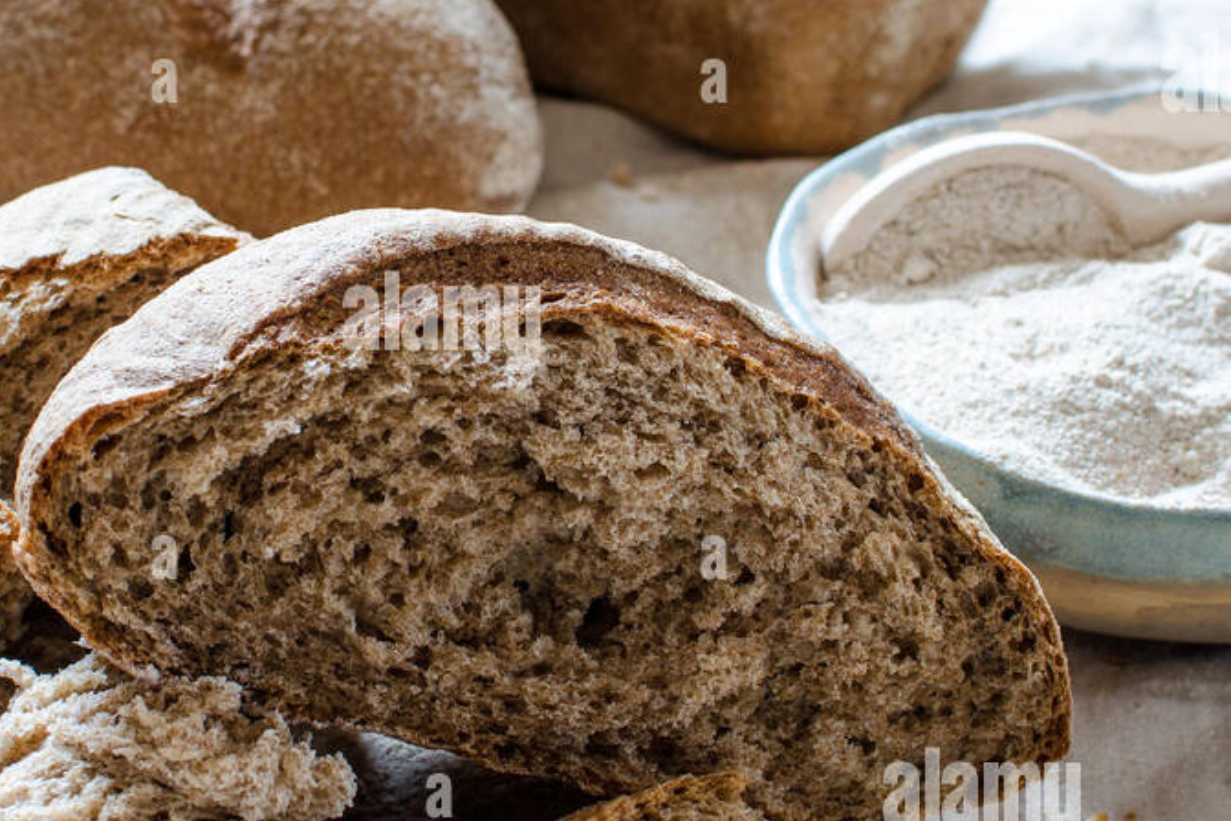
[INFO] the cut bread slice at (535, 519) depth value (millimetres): 429
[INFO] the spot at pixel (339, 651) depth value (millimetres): 434
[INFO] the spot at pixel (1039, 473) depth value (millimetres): 478
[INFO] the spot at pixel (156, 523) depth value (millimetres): 420
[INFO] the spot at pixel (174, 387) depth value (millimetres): 413
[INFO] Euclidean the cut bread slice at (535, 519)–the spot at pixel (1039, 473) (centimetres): 9
